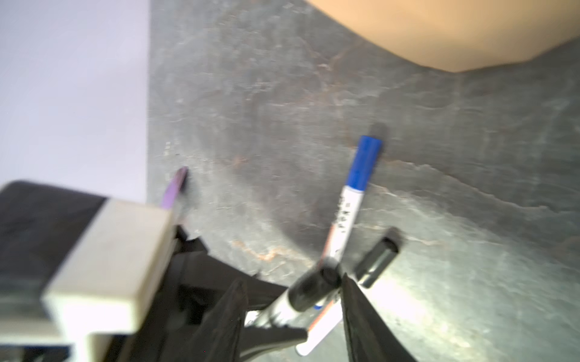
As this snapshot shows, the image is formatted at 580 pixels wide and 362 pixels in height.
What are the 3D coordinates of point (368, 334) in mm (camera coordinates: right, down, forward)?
(24, 47, 64)

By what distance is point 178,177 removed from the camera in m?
0.365

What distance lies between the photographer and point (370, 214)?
14.5cm

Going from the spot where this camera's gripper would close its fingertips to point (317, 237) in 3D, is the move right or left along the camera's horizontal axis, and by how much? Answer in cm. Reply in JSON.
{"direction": "right", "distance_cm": 2.3}

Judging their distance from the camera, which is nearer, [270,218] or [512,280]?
[512,280]

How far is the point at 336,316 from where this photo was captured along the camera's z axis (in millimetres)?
155

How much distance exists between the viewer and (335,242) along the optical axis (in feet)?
0.498

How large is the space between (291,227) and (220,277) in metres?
0.082

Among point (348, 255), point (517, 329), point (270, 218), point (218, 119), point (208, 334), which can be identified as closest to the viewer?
point (208, 334)

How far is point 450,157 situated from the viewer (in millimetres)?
114

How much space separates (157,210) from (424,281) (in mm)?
148

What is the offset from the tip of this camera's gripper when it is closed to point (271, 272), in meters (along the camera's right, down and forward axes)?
(-0.023, 0.051, 0.129)

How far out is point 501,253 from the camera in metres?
0.102

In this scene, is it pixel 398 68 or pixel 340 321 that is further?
pixel 340 321

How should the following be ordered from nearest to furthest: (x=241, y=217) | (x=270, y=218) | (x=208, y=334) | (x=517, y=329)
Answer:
(x=208, y=334), (x=517, y=329), (x=270, y=218), (x=241, y=217)

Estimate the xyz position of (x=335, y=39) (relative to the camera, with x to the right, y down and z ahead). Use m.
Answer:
(0.032, -0.097, 0.156)

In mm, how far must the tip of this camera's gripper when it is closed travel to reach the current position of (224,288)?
58

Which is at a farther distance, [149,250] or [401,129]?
[401,129]

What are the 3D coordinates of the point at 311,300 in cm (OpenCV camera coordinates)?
(1.0, 6.5, 11.2)

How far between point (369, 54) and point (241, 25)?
16.7cm

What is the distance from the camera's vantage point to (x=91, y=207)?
6.2 centimetres

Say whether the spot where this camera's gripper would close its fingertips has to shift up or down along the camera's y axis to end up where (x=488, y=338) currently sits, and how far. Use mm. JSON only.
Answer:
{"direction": "down", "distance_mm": 31}

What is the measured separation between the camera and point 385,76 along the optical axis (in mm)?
134

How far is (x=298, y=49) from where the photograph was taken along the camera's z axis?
180 millimetres

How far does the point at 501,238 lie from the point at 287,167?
5.94 inches

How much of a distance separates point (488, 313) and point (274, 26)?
0.254 m

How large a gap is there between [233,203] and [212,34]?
0.712 feet
